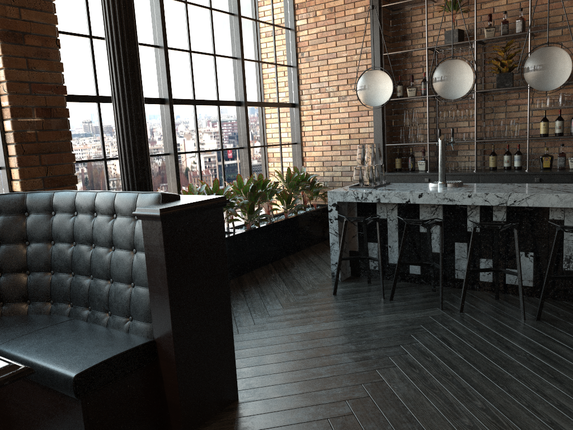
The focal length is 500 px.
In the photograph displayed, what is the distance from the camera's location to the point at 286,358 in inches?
129

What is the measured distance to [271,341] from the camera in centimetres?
355

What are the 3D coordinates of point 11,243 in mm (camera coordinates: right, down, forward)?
(-1637, 172, 2953)

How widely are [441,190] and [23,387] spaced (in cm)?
341

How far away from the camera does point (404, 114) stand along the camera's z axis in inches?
251

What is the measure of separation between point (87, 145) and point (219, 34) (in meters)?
2.22

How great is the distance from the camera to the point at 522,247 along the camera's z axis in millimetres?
4092

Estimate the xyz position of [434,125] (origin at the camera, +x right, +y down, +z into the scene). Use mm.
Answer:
(1896, -1143, 6356)

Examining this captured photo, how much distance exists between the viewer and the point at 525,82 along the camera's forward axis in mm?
5785

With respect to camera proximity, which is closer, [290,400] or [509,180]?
[290,400]

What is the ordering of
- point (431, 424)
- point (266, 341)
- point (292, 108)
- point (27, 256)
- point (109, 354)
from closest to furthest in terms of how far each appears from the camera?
1. point (109, 354)
2. point (431, 424)
3. point (27, 256)
4. point (266, 341)
5. point (292, 108)

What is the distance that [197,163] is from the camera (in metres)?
5.53

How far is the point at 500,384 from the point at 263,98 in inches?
185

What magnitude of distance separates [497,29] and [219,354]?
17.0ft

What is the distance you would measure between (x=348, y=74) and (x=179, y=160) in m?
2.66

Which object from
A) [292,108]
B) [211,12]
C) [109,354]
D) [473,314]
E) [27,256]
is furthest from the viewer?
[292,108]

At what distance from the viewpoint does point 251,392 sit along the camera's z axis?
9.38 feet

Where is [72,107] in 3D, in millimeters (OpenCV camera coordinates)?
(-1834, -923, 4253)

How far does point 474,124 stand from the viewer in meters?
6.16

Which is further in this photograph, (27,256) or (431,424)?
(27,256)

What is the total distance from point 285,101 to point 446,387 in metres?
4.91

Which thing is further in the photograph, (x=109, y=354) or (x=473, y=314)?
(x=473, y=314)

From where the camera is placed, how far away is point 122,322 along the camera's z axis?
102 inches
